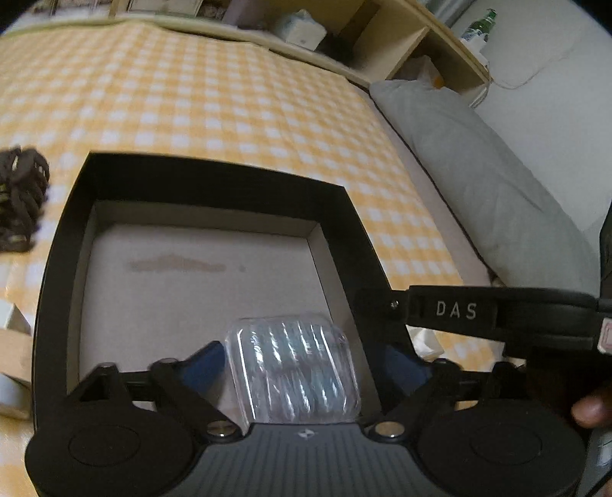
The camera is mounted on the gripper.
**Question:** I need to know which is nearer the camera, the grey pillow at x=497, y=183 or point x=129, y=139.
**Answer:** Point x=129, y=139 sits closer.

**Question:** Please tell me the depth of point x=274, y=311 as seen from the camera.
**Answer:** It's 203 mm away.

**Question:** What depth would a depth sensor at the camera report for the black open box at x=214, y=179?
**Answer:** Approximately 177 mm.

